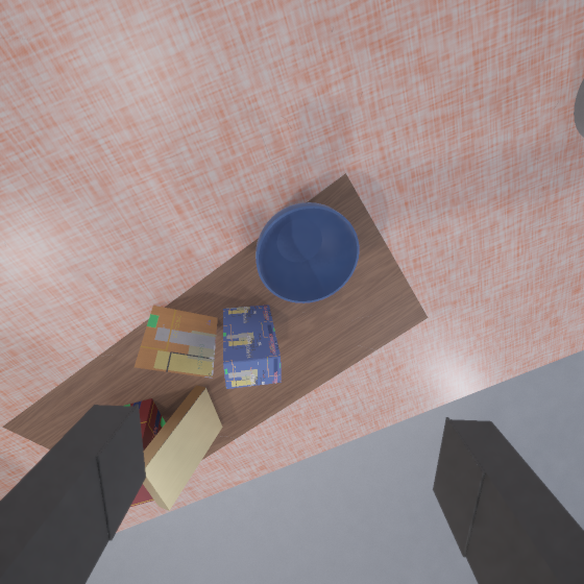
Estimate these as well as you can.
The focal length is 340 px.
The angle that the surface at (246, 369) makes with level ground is 0 deg.
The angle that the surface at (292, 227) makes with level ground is 1 deg.
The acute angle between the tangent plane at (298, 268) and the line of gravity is 52 deg.
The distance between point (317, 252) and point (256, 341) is 11.0 centimetres.
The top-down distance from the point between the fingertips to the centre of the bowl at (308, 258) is 6.9 centimetres.
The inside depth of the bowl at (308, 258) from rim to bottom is 4.2 centimetres.
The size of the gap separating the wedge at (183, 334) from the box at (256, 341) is 0.7 centimetres.
